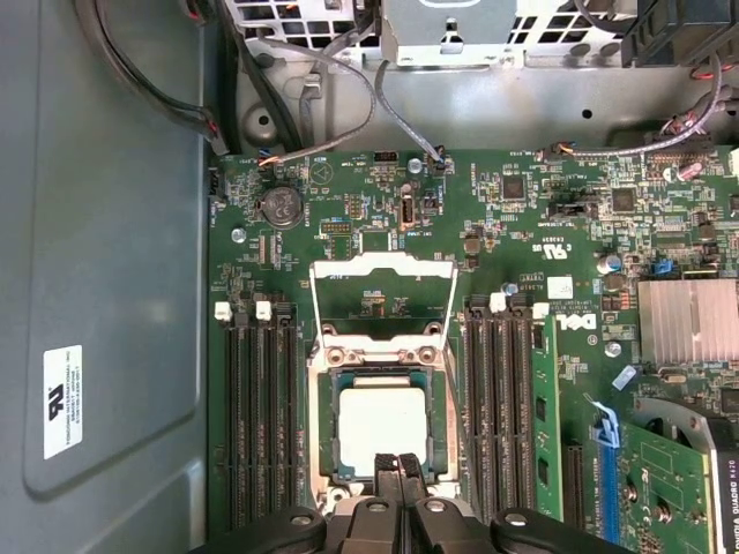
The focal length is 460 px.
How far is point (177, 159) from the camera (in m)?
0.213
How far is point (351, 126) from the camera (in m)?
0.263
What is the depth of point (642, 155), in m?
0.243
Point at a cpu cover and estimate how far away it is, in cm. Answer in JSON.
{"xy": [386, 261], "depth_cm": 23.6}
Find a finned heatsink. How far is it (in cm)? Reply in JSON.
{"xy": [689, 319], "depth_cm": 22.5}
